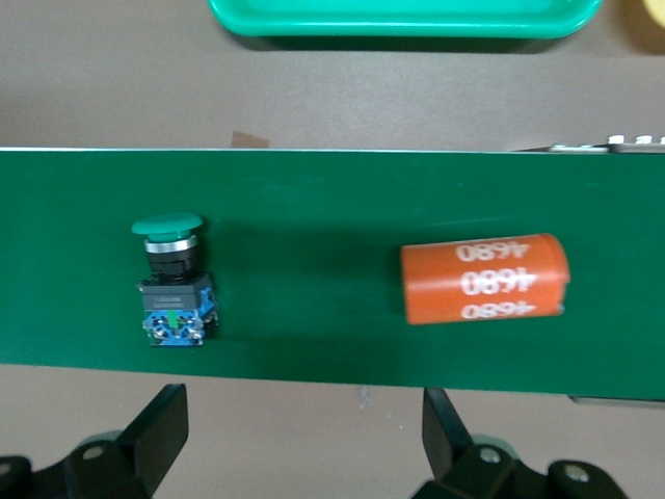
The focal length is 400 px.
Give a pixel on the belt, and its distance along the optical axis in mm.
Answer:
(312, 198), 241 mm

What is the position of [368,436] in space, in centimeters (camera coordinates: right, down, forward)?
(2.9, 16.2, 35.0)

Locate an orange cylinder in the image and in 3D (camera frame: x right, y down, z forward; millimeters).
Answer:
(483, 278), at (75, 13, 203)

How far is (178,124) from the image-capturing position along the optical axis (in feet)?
1.01

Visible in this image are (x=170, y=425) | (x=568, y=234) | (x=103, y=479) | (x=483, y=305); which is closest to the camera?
(x=103, y=479)

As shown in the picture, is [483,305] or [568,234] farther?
[568,234]

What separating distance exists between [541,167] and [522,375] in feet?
0.42

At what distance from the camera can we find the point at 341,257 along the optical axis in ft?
0.81

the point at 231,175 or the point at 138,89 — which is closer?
the point at 231,175

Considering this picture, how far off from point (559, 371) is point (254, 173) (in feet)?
0.74

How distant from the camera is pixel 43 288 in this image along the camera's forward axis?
0.27 m

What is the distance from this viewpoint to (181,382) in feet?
1.16

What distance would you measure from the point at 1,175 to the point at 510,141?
1.127ft

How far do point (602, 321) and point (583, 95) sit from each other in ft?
0.51

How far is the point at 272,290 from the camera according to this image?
10.05 inches

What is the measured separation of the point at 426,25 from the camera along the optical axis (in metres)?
0.25

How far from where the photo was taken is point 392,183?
235 mm

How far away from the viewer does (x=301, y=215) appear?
0.799 feet

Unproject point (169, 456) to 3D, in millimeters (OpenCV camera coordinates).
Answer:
(-56, 69, 134)
